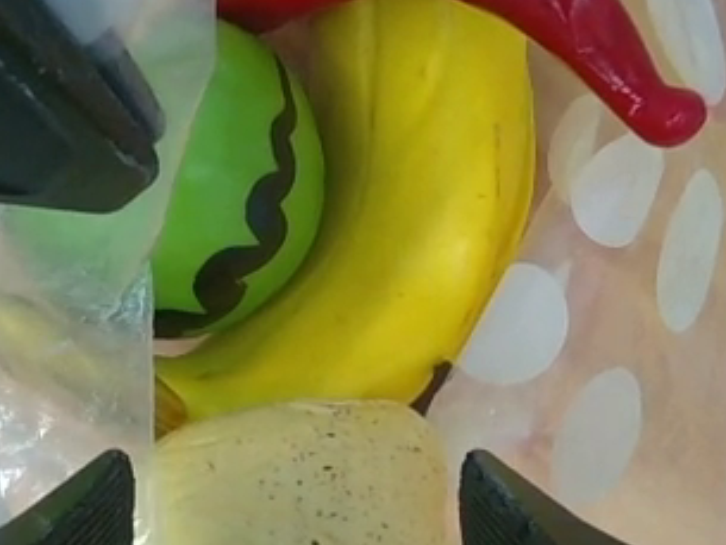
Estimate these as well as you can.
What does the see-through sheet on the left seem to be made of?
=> It seems to be made of thin clear plastic.
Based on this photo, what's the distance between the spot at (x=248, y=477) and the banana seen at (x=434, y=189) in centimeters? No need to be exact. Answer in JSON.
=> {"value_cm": 7}
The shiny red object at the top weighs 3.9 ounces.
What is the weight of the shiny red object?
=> The shiny red object weighs 3.9 ounces.
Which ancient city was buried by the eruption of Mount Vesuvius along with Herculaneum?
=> Pompeii
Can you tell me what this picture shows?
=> A close-up of a banana beside a green object with a dark wavy stripe, a shiny red curved object and a pale speckled object, with black gripper parts at the edges.
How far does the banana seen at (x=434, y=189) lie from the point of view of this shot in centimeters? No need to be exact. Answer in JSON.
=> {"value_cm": 20}
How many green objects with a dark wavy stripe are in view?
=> Just one
